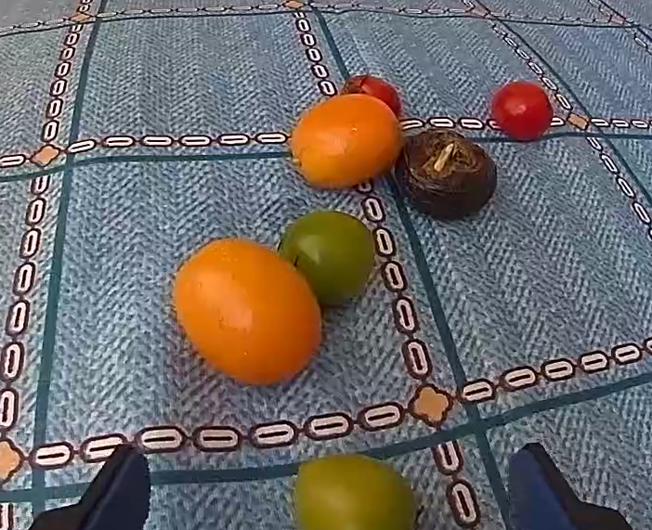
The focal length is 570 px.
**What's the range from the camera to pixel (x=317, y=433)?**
~15.5 centimetres

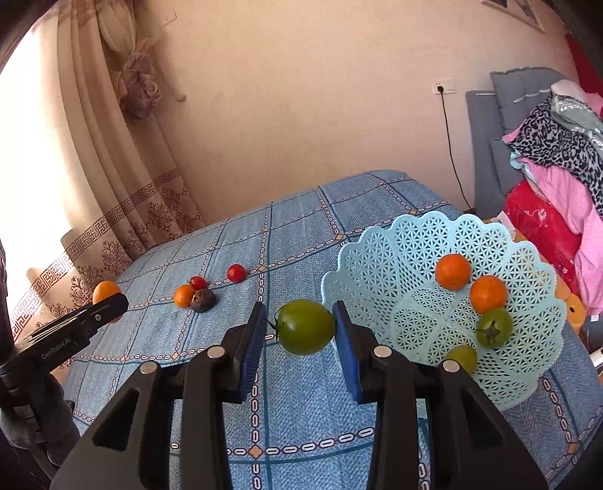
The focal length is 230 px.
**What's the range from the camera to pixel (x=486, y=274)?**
~18.4 centimetres

